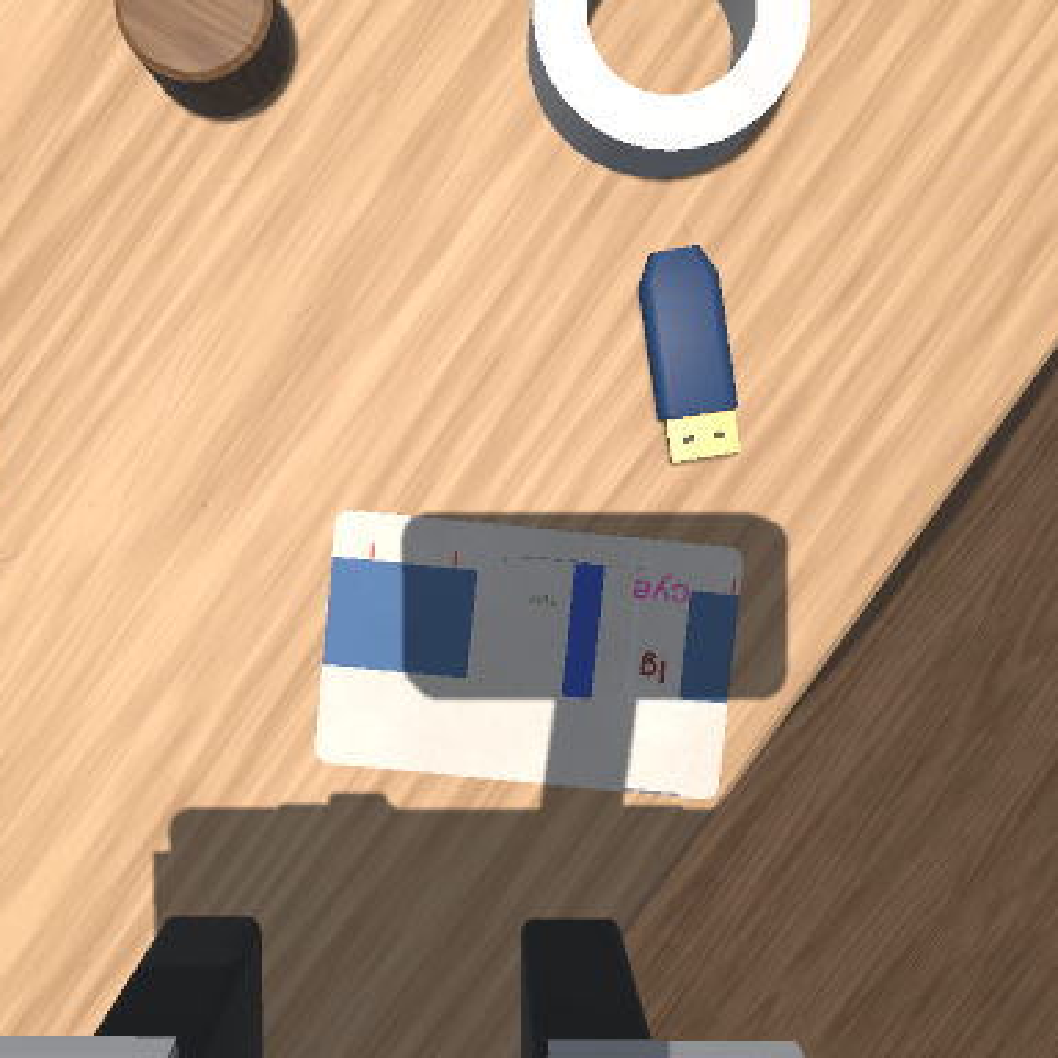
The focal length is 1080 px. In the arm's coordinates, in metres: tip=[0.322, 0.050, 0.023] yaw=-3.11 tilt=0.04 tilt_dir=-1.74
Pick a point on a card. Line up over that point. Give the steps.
Card: pixel (527, 654)
Where the gripper would land: (424, 771)
Offset right in the image ≈ 0.022 m
Offset up in the image ≈ 0.025 m
Image right, in the arm's axes = (cos(yaw), sin(yaw)) = (cos(-3.11), sin(-3.11)) = (-1.000, -0.032)
Image up, in the arm's axes = (-sin(yaw), cos(yaw)) = (0.032, -1.000)
Move = offset right · image right + offset up · image up = 0.022 · (-1.000, -0.032) + 0.025 · (0.032, -1.000) = (-0.021, -0.026) m
Goal = tip + move = (0.322, 0.050) + (-0.021, -0.026) = (0.301, 0.024) m
Length of the move = √((-0.021)² + (-0.026)²) = 0.033 m
Lined up to begin with (within 0.02 m)? 0.033 ≥ 0.02, so no
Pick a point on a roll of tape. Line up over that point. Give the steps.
Roll of tape: pixel (657, 122)
Where the gripper would land: (424, 771)
Offset right in the image ≈ 0.044 m
Offset up in the image ≈ 0.130 m
Image right, in the arm's axes = (cos(yaw), sin(yaw)) = (cos(-3.11), sin(-3.11)) = (-1.000, -0.032)
Image up, in the arm's axes = (-sin(yaw), cos(yaw)) = (0.032, -1.000)
Move = offset right · image right + offset up · image up = 0.044 · (-1.000, -0.032) + 0.130 · (0.032, -1.000) = (-0.040, -0.131) m
Goal = tip + move = (0.322, 0.050) + (-0.040, -0.131) = (0.282, -0.081) m
Length of the move = √((-0.040)² + (-0.131)²) = 0.137 m
Lined up to begin with (within 0.02 m)? 0.137 ≥ 0.02, so no
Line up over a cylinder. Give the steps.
Cylinder: pixel (210, 50)
Where the gripper would land: (424, 771)
Offset right in the image ≈ -0.040 m
Offset up in the image ≈ 0.141 m
Image right, in the arm's axes = (cos(yaw), sin(yaw)) = (cos(-3.11), sin(-3.11)) = (-1.000, -0.032)
Image up, in the arm's axes = (-sin(yaw), cos(yaw)) = (0.032, -1.000)
Move = offset right · image right + offset up · image up = -0.040 · (-1.000, -0.032) + 0.141 · (0.032, -1.000) = (0.045, -0.140) m
Goal = tip + move = (0.322, 0.050) + (0.045, -0.140) = (0.367, -0.090) m
Length of the move = √(0.045² + (-0.140)²) = 0.147 m
Lined up to begin with (within 0.02 m)? 0.147 ≥ 0.02, so no
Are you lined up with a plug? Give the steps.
Plug: pixel (690, 354)
Where the gripper would land: (424, 771)
Offset right in the image ≈ 0.054 m
Offset up in the image ≈ 0.087 m
Image right, in the arm's axes = (cos(yaw), sin(yaw)) = (cos(-3.11), sin(-3.11)) = (-1.000, -0.032)
Image up, in the arm's axes = (-sin(yaw), cos(yaw)) = (0.032, -1.000)
Move = offset right · image right + offset up · image up = 0.054 · (-1.000, -0.032) + 0.087 · (0.032, -1.000) = (-0.051, -0.089) m
Goal = tip + move = (0.322, 0.050) + (-0.051, -0.089) = (0.271, -0.039) m
Length of the move = √((-0.051)² + (-0.089)²) = 0.103 m
Lined up (within 0.02 m)? 0.103 ≥ 0.02, so no
